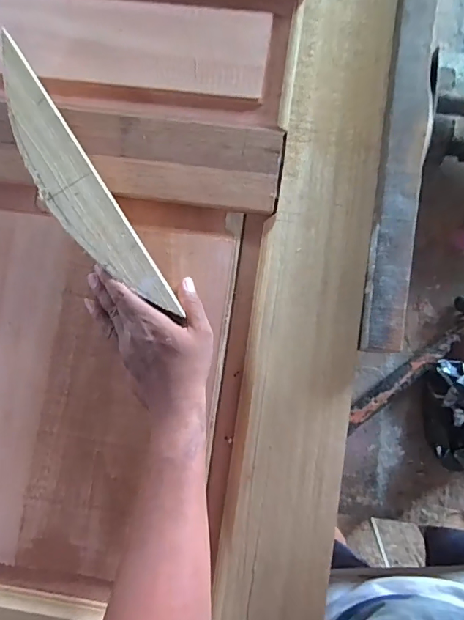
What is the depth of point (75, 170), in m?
0.456
